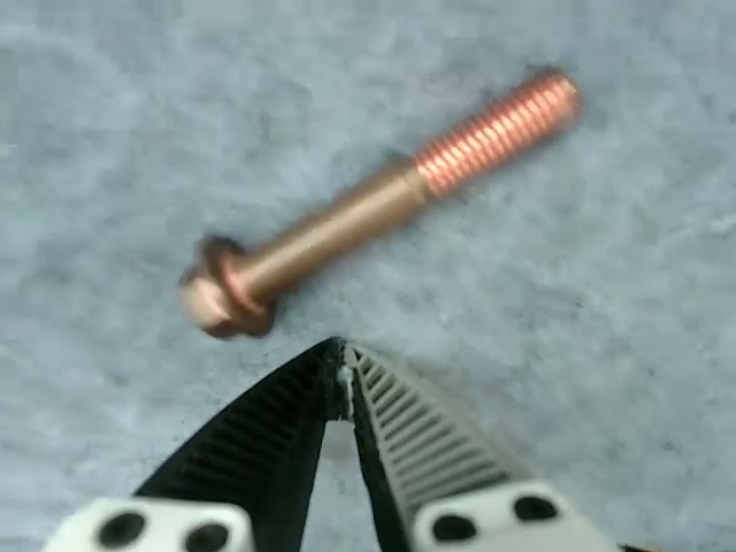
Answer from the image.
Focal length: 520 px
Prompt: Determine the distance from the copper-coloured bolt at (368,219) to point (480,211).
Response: approximately 2.2 cm

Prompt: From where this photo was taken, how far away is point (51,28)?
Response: approximately 7.9 cm

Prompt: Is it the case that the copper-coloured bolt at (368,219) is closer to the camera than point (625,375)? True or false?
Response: true

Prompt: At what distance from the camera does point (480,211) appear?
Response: approximately 10.1 cm

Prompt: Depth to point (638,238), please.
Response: approximately 10.7 cm

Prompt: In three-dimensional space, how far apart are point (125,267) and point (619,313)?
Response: approximately 10.7 cm

